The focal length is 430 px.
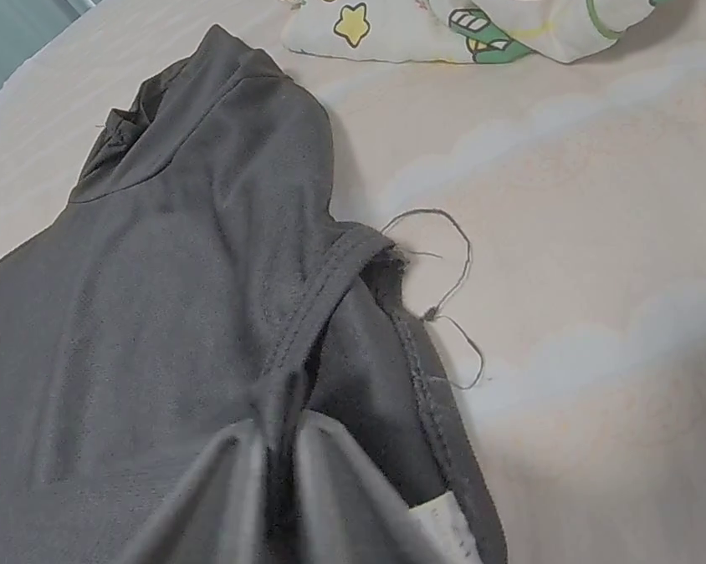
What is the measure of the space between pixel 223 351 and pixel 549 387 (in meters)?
0.097

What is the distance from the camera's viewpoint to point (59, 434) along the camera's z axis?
0.518ft

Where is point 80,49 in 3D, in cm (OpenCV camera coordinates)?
(-49.4, -41.7, 61.6)

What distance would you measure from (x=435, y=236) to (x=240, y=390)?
0.078 metres

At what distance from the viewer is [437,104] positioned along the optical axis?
0.169 meters

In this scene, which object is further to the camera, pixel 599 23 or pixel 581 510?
pixel 599 23

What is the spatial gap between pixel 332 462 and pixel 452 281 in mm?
72

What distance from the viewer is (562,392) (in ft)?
0.354

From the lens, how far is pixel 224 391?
132 mm

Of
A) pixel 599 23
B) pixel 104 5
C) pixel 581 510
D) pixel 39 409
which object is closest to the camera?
pixel 581 510

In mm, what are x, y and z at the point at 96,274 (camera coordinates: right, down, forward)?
(-131, 0, 199)

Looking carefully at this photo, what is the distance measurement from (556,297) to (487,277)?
0.021 meters

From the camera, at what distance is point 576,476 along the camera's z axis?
0.321 feet

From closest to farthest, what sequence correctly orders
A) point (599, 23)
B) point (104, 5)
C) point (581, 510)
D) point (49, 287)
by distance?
point (581, 510), point (599, 23), point (49, 287), point (104, 5)

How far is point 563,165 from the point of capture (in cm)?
13.4

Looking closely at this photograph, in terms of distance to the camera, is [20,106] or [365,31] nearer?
[365,31]

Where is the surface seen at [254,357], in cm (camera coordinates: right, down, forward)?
(-3.0, 2.4, 13.3)

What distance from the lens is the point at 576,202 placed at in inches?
5.01

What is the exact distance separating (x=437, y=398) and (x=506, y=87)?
122 mm

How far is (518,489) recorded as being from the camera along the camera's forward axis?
102 millimetres

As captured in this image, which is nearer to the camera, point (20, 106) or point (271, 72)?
point (271, 72)

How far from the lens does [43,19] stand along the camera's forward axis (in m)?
1.176

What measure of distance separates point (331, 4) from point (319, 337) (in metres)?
0.180
